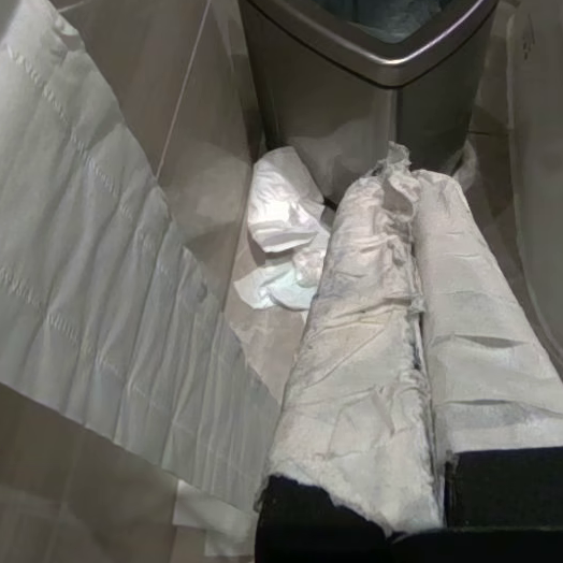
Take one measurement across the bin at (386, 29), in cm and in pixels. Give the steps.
Real size: about 24.1 cm
Edge pixels: (249, 57), (494, 7)
Apparent size = sqrt((494 - 249)^2 + (57 - 7)^2) = 250 px
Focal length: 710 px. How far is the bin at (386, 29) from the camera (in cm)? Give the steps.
Distance = focal length * real size / apparent size = 710 * 24.1 / 250 = 68.4 cm
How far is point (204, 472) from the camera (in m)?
0.39
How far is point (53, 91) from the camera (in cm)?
19.9
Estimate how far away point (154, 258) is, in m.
0.29
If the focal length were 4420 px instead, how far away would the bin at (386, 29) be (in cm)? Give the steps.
Distance = focal length * real size / apparent size = 4420 * 24.1 / 250 = 426.1 cm
